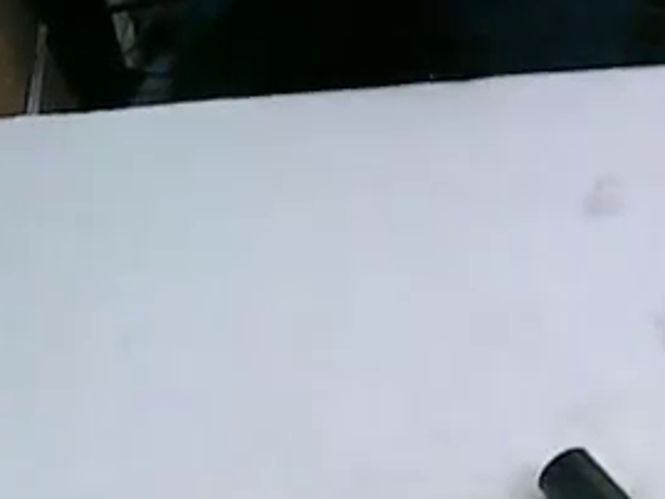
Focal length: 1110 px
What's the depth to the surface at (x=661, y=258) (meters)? 0.390 metres
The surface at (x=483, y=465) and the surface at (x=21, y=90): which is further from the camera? the surface at (x=21, y=90)
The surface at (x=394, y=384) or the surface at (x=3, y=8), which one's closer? the surface at (x=394, y=384)
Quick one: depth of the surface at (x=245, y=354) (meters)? 0.378 metres
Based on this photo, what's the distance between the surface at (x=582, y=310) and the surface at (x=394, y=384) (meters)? 0.071 metres
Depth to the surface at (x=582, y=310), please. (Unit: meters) 0.375 metres
